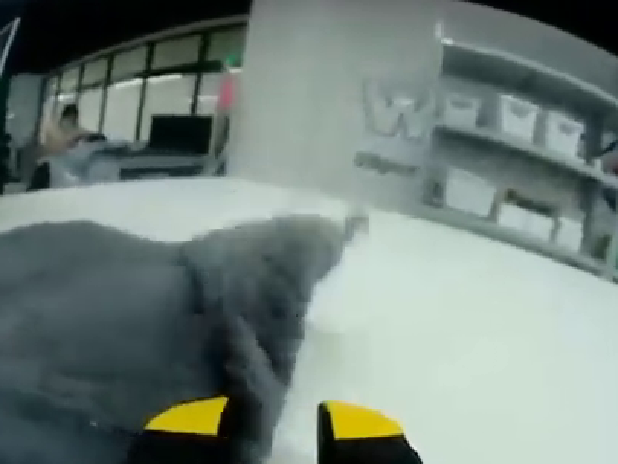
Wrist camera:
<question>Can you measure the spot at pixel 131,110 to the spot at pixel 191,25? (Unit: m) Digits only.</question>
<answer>1.54</answer>
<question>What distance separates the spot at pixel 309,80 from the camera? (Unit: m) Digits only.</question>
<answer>2.60</answer>
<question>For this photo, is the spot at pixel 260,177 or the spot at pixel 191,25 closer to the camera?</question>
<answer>spot at pixel 260,177</answer>
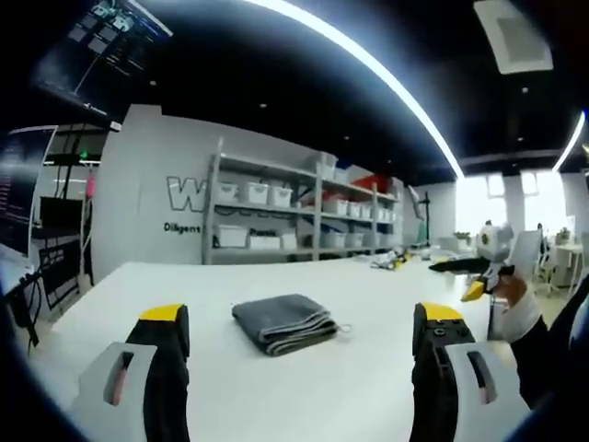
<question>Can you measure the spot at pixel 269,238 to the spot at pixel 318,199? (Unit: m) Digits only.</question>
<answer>0.92</answer>
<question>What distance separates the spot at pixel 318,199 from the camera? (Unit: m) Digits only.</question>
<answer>2.85</answer>
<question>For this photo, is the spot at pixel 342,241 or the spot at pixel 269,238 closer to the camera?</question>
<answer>spot at pixel 269,238</answer>
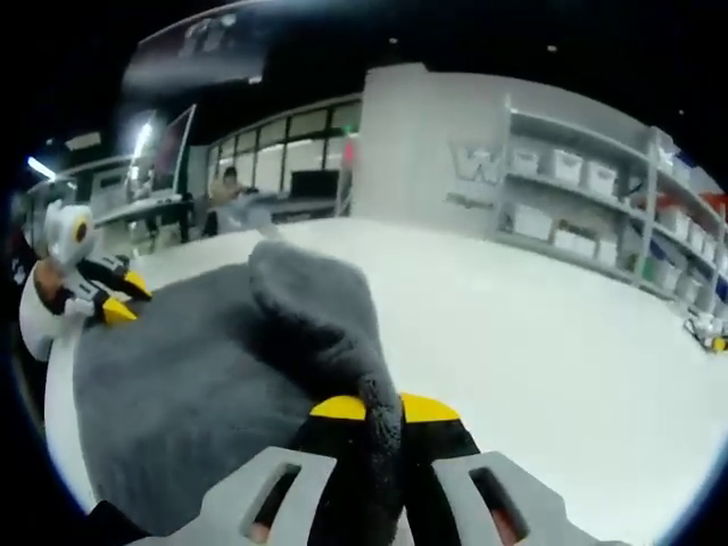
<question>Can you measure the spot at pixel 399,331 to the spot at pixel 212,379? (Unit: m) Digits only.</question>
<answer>0.18</answer>
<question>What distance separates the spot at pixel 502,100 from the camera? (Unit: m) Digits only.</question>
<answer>1.83</answer>
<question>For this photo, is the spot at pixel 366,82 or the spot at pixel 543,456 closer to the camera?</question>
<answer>spot at pixel 543,456</answer>
